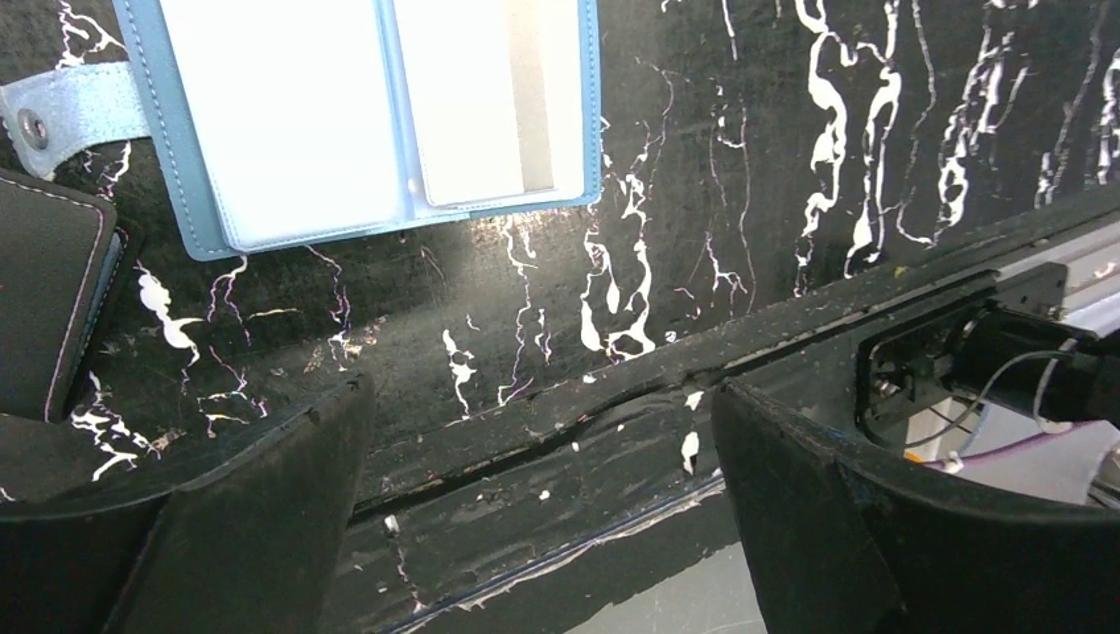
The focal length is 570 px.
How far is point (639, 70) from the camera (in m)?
0.242
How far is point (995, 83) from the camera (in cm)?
33.3
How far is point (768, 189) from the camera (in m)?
0.290
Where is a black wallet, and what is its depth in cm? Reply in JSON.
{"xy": [64, 241], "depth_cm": 16.8}
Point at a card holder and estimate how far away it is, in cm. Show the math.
Position in the image: (410, 122)
Edge pixels: (151, 130), (598, 130)
Apparent size = 598 − 151 = 447 px
True size ≈ 15.7 cm
Distance = focal length × true size ÷ apparent size = 570 × 15.7 ÷ 447 = 20.0 cm
